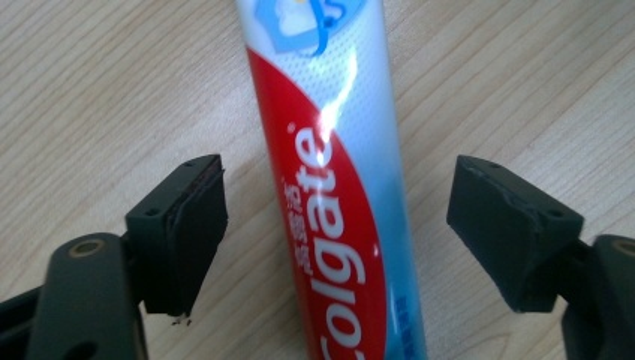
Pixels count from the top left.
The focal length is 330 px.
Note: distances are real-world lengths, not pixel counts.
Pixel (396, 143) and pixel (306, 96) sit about 30 millimeters from each other.
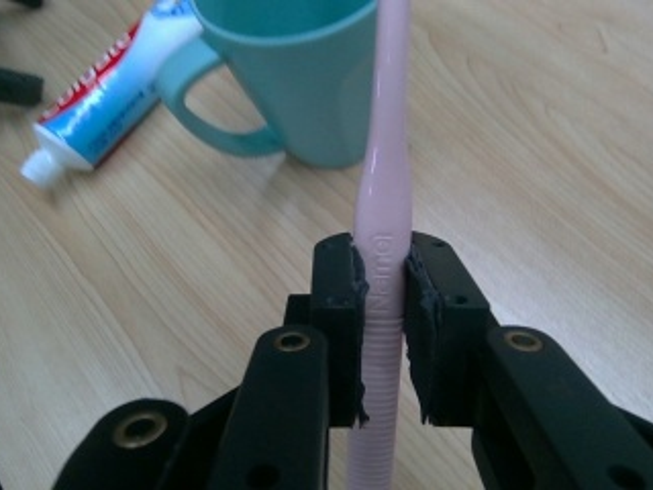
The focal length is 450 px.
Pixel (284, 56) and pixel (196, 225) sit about 124 millimeters from each other.
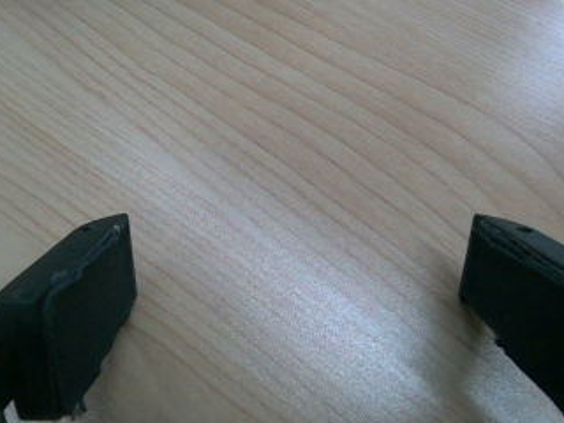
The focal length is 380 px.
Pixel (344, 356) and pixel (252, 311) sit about 25 millimeters from each other.
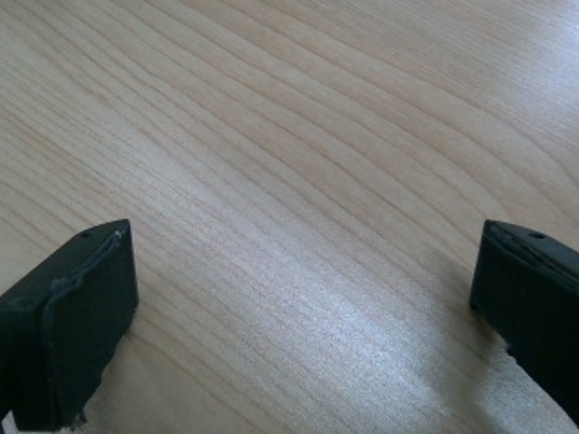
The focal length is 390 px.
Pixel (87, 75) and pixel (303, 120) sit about 79 millimeters from each other.
